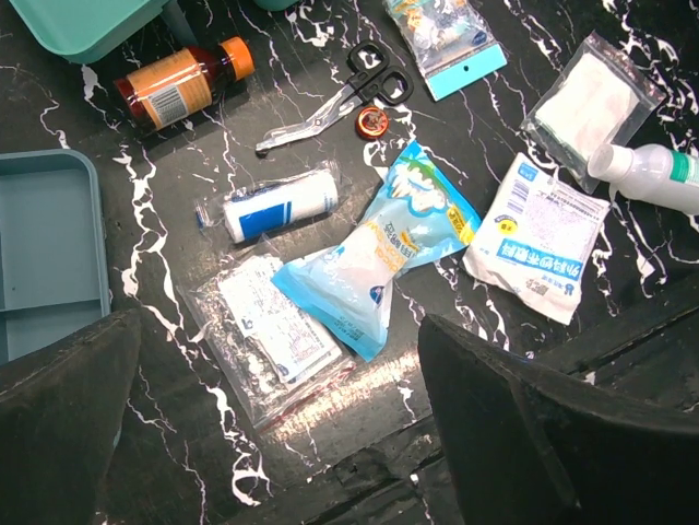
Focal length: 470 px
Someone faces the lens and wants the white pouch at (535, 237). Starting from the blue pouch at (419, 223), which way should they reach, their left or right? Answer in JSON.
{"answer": "left"}
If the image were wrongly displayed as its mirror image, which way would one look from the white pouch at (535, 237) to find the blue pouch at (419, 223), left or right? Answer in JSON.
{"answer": "right"}
